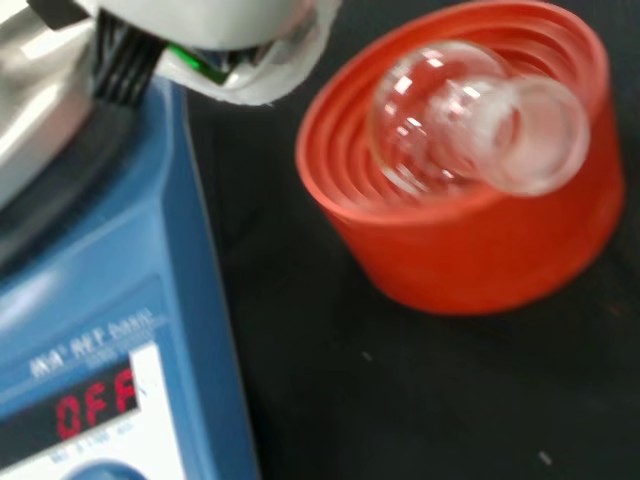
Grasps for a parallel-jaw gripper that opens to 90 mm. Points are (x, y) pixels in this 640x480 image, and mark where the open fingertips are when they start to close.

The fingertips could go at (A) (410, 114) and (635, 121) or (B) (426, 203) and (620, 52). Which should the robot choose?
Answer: B

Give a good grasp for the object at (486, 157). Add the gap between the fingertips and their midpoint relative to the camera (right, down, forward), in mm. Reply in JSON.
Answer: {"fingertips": [[461, 218], [574, 44]], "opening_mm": 52, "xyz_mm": [48, -27, 150]}

